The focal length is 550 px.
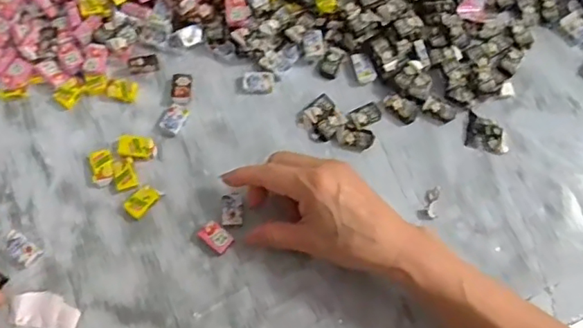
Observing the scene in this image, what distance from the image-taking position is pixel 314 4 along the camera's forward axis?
495 mm

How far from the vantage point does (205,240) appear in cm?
43.7

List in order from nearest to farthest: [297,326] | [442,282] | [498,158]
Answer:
[442,282] → [297,326] → [498,158]

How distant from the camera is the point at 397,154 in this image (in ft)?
1.56

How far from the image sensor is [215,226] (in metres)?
0.44

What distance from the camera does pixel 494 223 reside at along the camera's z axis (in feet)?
1.49

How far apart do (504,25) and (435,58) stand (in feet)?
0.26

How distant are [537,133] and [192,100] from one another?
1.000 feet

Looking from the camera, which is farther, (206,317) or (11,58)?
(11,58)

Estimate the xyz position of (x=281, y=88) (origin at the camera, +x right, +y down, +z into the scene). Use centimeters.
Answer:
(-0.9, -6.8, 49.3)

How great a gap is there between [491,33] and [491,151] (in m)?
0.12

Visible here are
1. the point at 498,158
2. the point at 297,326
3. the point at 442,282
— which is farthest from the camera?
the point at 498,158

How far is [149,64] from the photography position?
0.48 metres

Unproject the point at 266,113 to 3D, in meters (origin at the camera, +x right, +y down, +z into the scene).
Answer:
(-0.022, -0.045, 0.486)

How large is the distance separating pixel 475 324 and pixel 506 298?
0.096ft

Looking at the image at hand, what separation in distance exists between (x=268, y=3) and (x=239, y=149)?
13.6 centimetres

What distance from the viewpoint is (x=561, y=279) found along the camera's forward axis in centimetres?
44.4

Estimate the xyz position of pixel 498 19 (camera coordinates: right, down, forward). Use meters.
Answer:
(0.193, -0.134, 0.508)

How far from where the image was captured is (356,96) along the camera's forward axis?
49.6 centimetres

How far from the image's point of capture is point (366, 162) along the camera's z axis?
0.47 metres

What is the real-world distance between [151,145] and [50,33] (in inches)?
5.34

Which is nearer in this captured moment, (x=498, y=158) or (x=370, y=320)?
(x=370, y=320)
